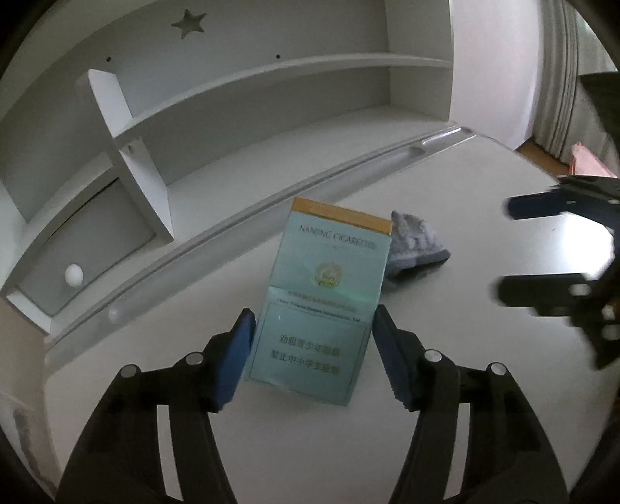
Question: Which object has the greater depth, the pale green cigarette pack at (322, 299) or the crumpled grey-blue wad at (417, 244)?
A) the pale green cigarette pack B) the crumpled grey-blue wad
Answer: B

Question: How wide is the pale green cigarette pack at (322, 299), for grasping purposes?
A) 1 inch B) 4 inches C) 2 inches
Answer: C

Question: What is the Euclidean distance between the pale green cigarette pack at (322, 299) and the crumpled grey-blue wad at (417, 244)?
A) 3 inches B) 6 inches
Answer: A

